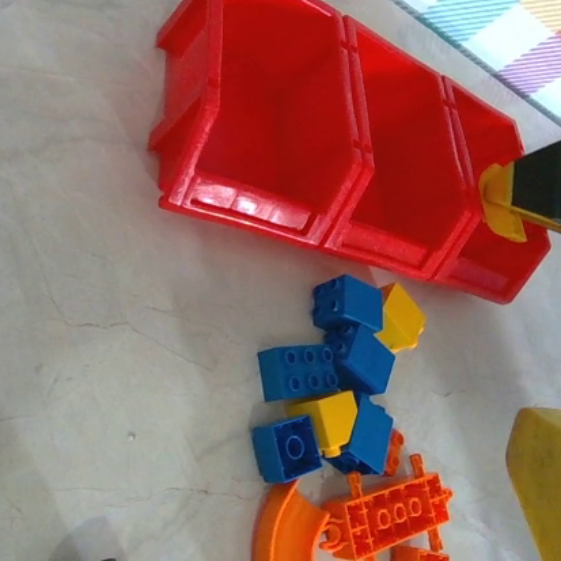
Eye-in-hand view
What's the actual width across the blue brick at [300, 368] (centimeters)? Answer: Approx. 3 centimeters
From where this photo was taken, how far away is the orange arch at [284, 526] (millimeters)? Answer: Approx. 301 millimeters
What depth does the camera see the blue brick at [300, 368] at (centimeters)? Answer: Approx. 34 centimeters
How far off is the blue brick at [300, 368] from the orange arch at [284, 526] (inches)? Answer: Approx. 4 inches
